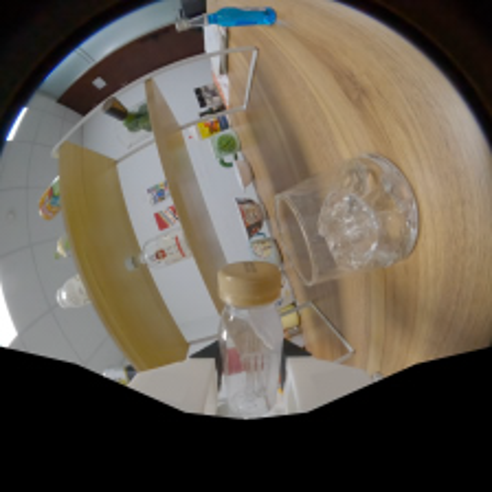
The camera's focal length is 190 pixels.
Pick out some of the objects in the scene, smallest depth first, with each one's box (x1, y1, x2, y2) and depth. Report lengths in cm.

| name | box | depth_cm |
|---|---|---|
| clear drinking glass | [275, 154, 417, 286] | 8.4 |
| green plant | [123, 105, 152, 132] | 16.9 |
| green mug | [211, 130, 239, 167] | 56.3 |

